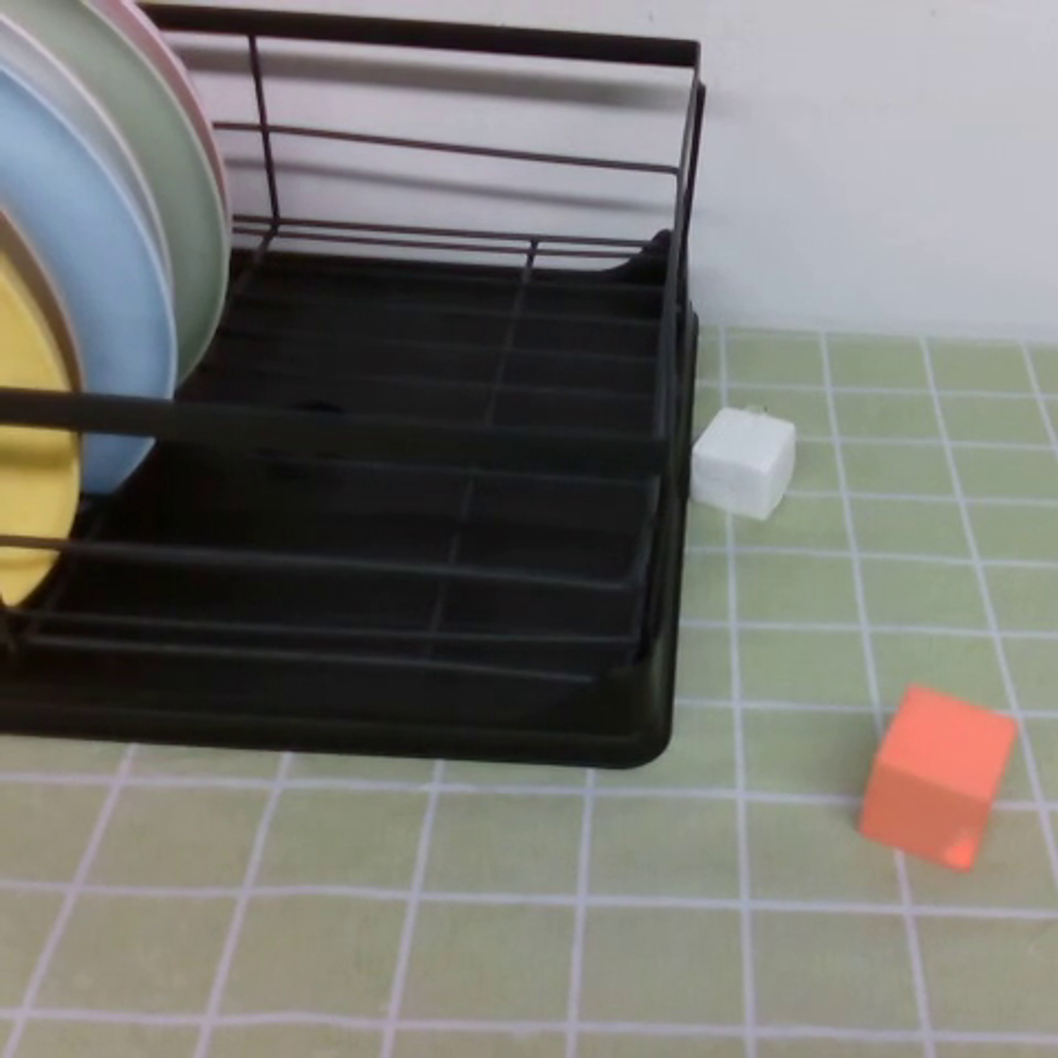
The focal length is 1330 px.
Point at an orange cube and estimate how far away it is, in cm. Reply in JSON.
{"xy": [937, 772], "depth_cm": 41.4}
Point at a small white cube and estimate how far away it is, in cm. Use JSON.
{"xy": [743, 461], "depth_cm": 56.2}
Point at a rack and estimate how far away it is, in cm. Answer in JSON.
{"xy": [444, 508], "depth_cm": 55.1}
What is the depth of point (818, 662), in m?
0.510
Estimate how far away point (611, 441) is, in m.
0.401
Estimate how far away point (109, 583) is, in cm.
50.5
